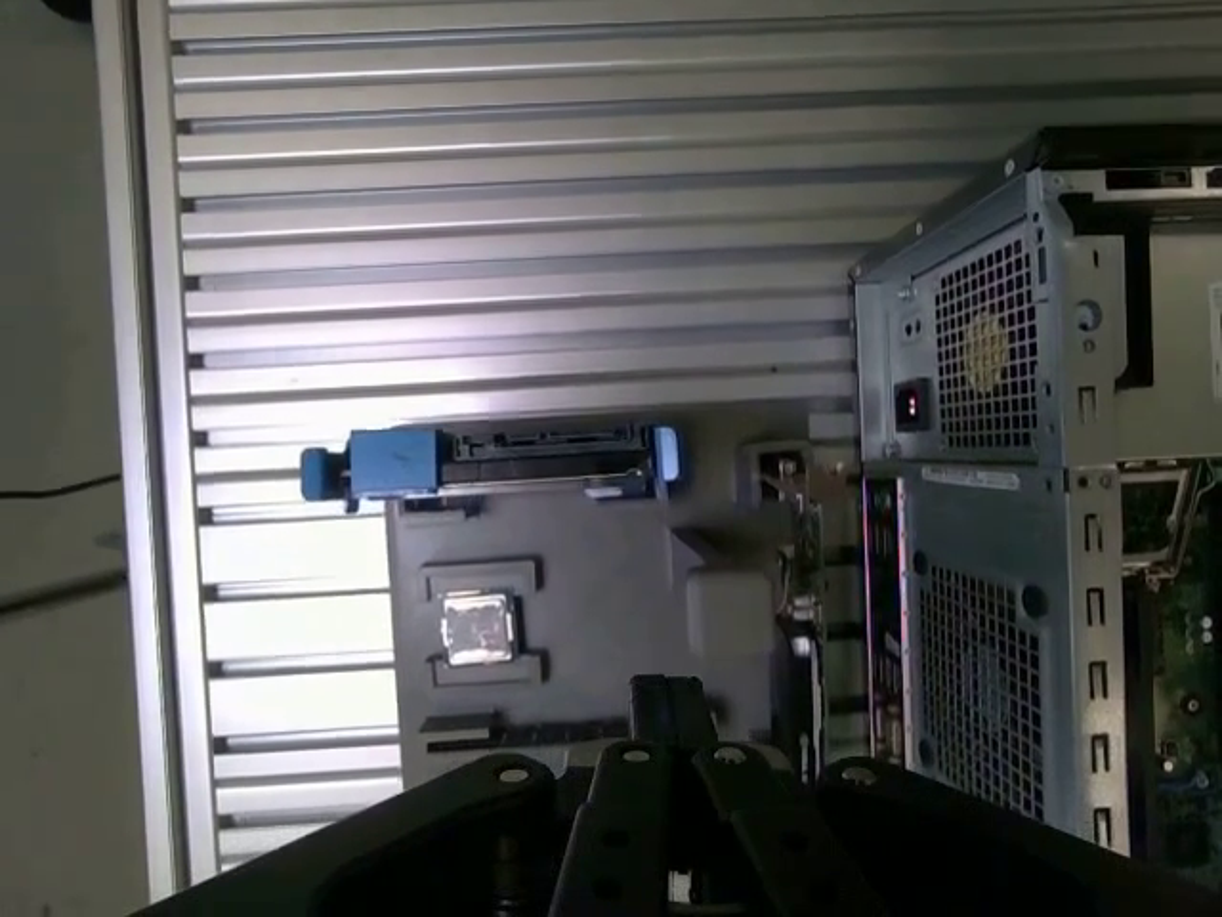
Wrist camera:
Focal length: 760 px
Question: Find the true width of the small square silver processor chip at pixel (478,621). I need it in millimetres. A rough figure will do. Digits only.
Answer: 34

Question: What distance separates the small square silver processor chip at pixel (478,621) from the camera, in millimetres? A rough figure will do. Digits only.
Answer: 369

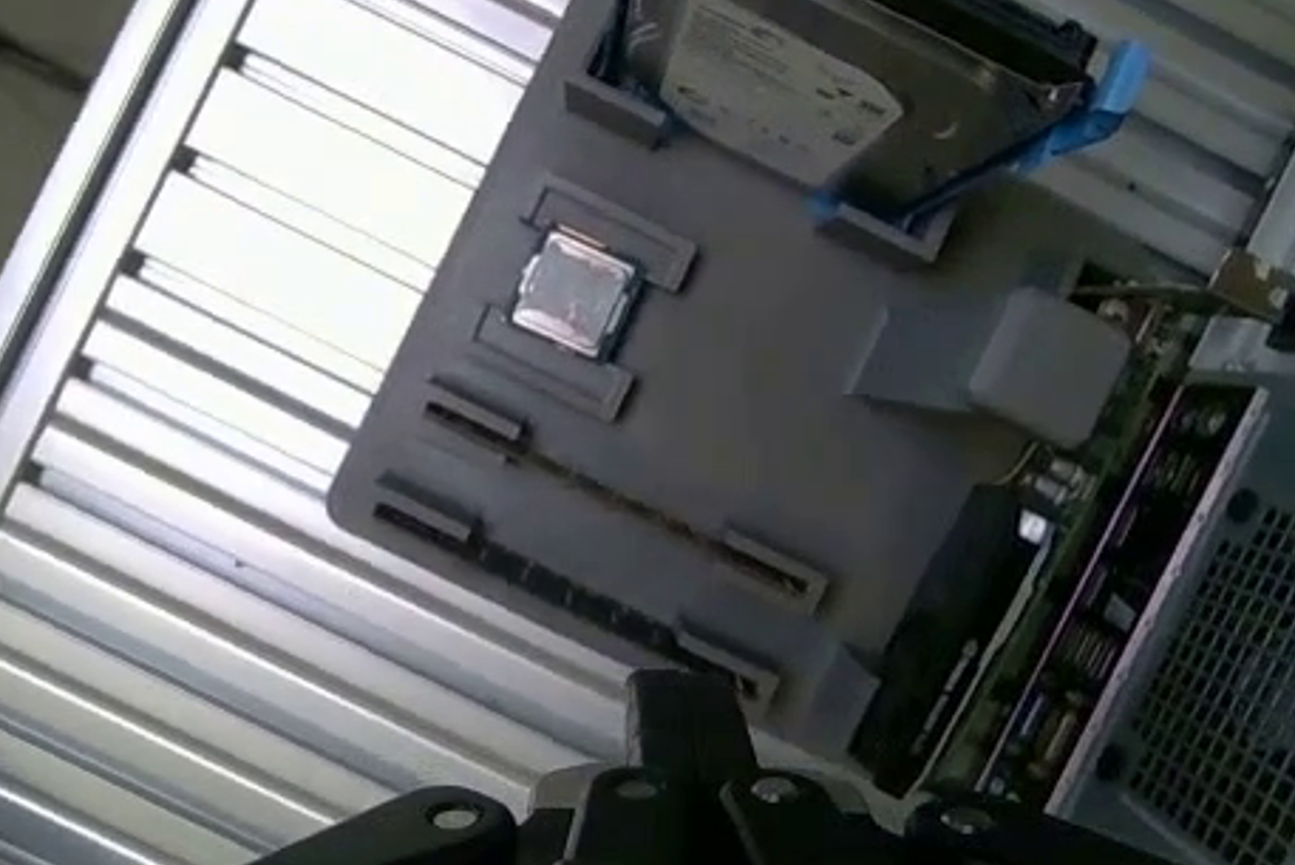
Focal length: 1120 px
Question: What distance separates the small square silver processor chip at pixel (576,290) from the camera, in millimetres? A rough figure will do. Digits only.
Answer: 364

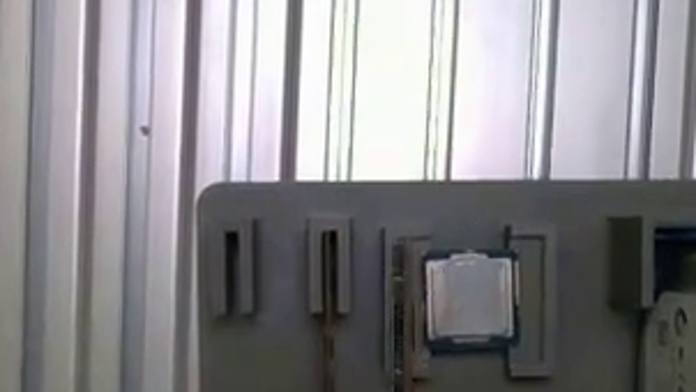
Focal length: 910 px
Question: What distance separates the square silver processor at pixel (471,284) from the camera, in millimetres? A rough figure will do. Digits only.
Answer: 341

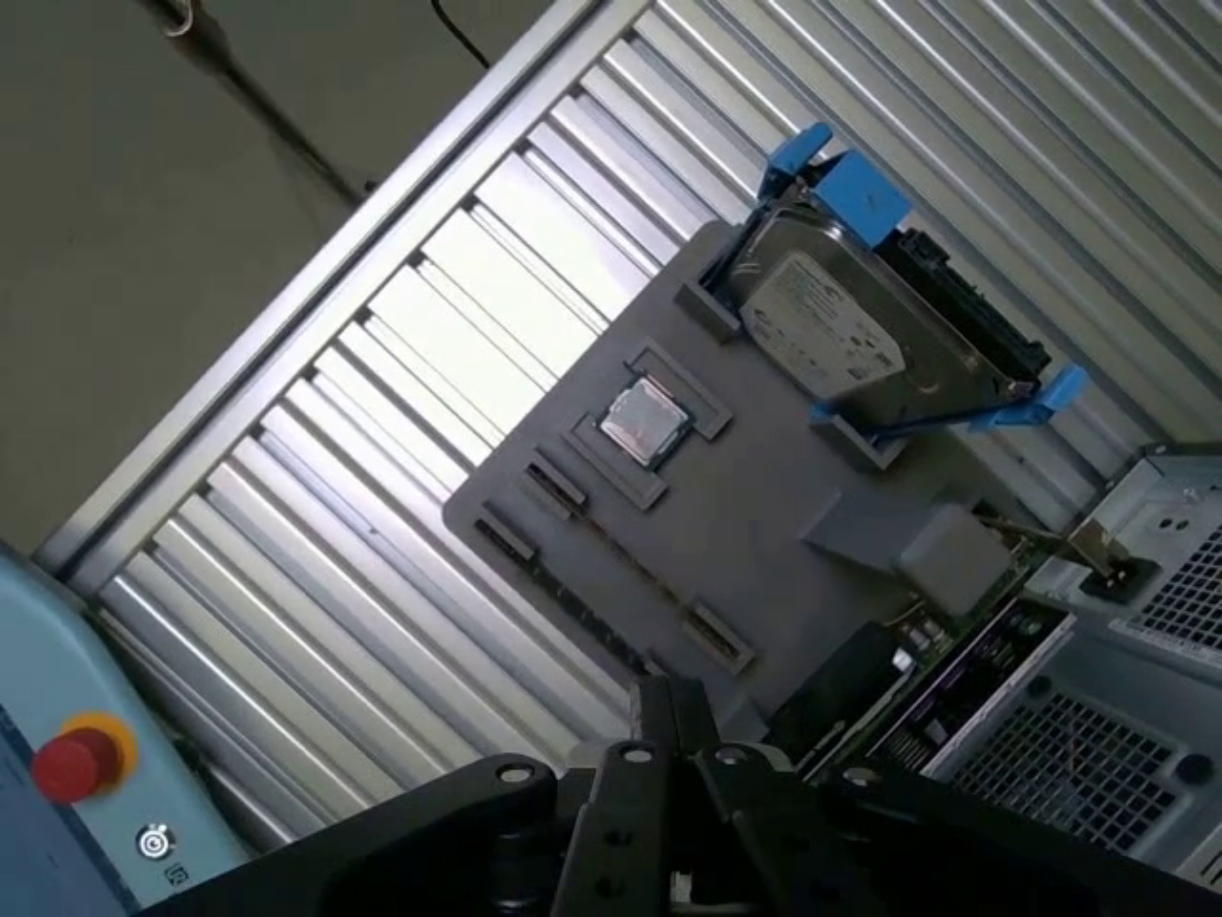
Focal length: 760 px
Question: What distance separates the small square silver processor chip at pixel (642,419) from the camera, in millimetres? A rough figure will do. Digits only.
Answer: 365

